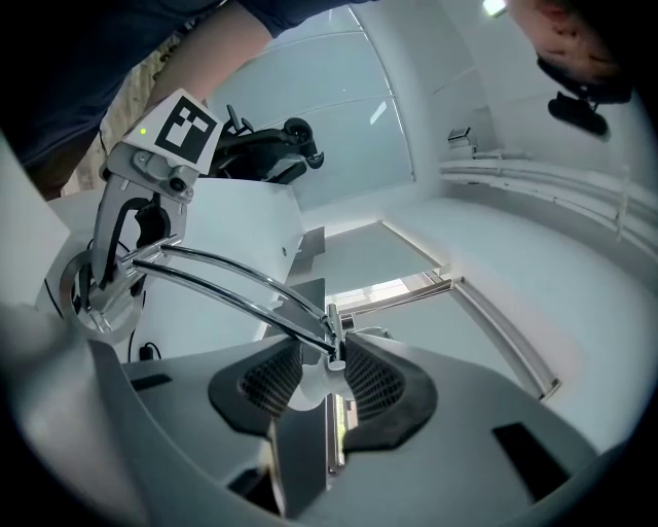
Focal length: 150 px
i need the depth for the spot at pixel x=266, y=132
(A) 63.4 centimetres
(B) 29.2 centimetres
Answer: A
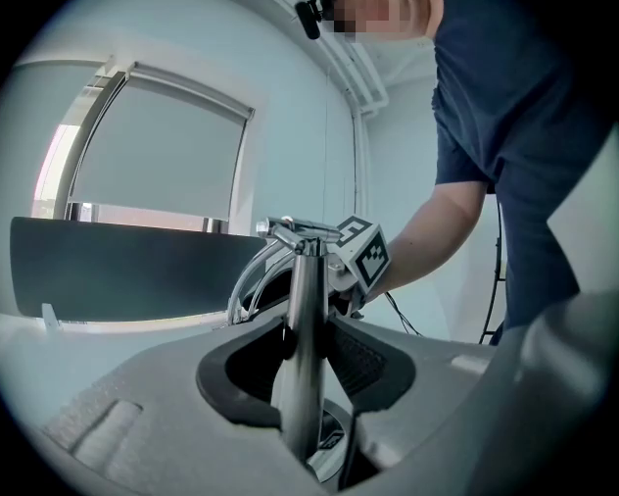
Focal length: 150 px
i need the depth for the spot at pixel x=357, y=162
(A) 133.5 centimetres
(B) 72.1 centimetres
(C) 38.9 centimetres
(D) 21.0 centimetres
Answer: A
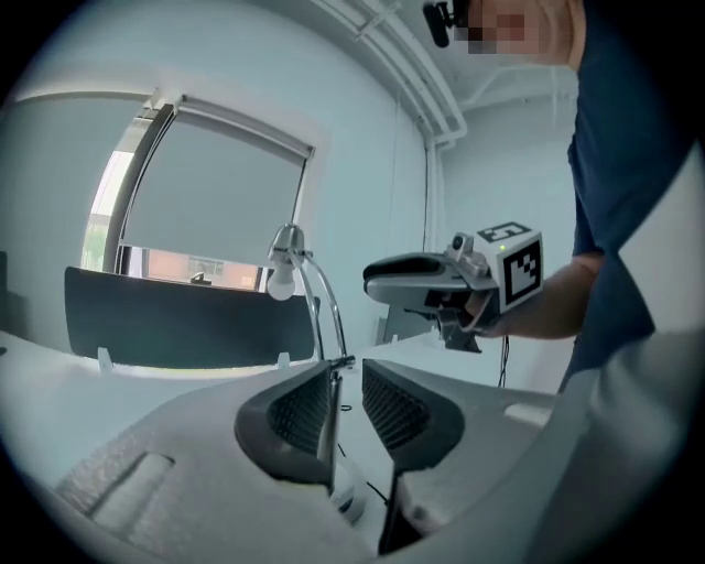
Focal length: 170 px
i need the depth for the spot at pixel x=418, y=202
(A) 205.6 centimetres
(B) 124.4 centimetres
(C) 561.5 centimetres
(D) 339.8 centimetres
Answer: B
